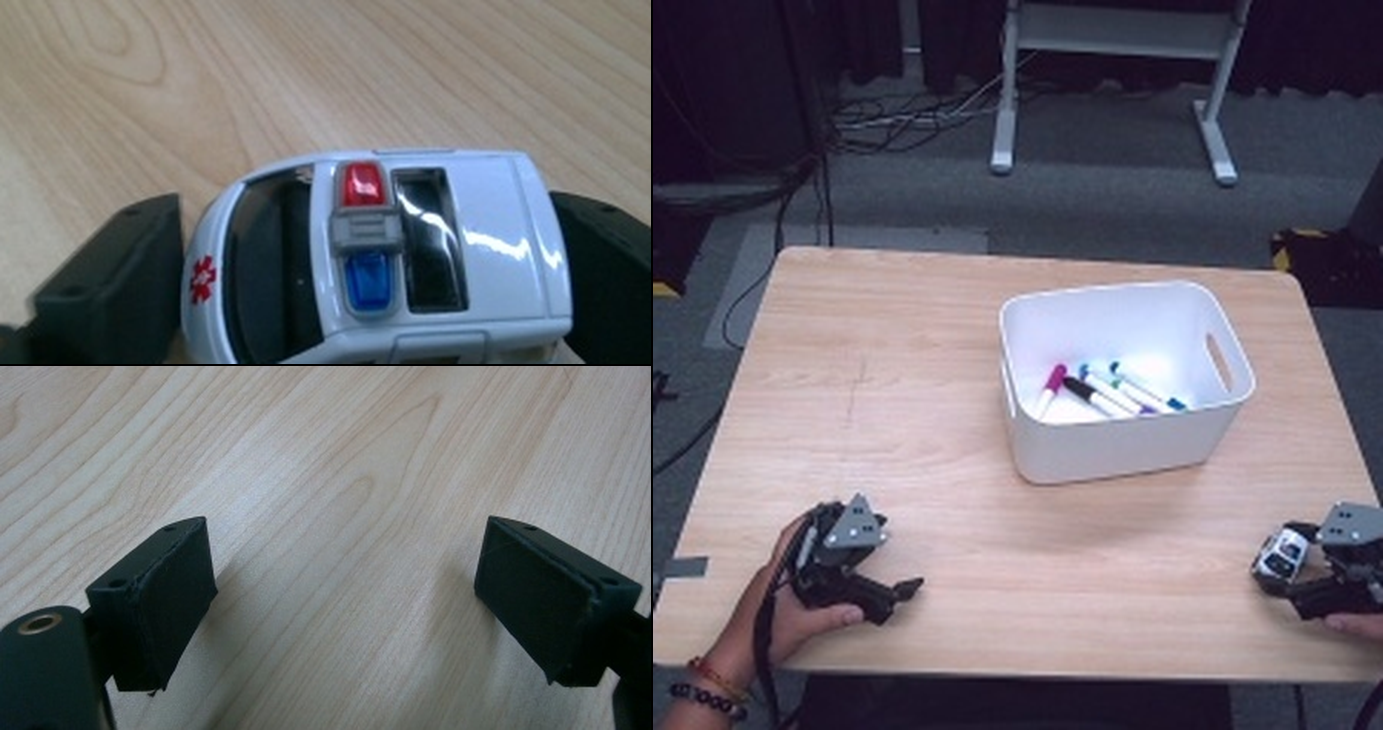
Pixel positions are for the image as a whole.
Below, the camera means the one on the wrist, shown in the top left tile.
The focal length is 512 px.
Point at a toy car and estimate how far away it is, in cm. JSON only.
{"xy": [372, 275], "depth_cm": 7.0}
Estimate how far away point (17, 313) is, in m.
0.100
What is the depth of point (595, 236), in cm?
7.7
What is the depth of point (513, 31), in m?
0.138
